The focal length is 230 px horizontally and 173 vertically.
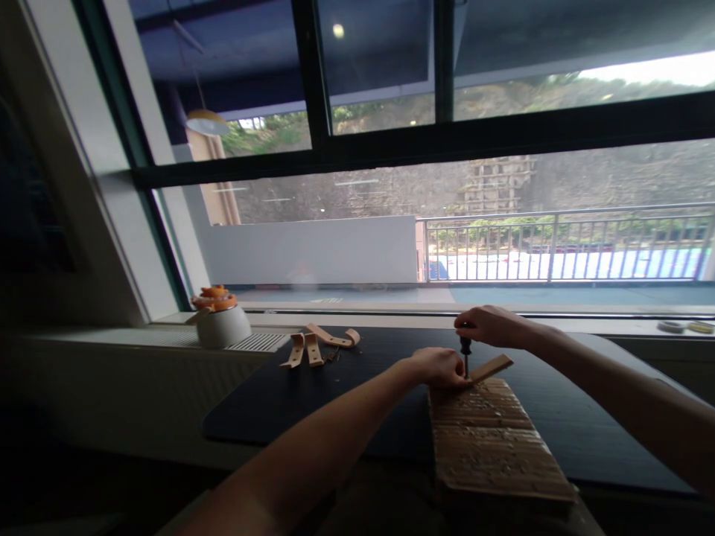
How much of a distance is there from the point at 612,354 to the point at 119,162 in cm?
150.3

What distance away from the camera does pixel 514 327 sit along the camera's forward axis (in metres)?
0.260

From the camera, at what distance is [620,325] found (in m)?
0.573

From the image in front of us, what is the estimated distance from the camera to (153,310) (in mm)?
936

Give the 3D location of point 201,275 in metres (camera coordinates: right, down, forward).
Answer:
(-0.674, 0.044, 1.102)

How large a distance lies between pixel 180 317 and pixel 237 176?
29.50 inches

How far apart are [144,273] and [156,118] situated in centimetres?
73.8

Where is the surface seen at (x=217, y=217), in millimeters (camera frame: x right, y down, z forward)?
(-2149, -1052, 3885)

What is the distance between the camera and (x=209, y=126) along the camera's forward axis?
200.8 centimetres

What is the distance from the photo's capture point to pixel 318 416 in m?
0.240

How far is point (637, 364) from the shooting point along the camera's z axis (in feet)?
1.264

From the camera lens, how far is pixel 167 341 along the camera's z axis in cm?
77.2

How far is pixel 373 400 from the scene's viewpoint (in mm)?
256

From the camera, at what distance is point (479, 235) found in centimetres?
290.0

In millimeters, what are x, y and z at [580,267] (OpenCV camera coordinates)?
(2916, -17, 2725)
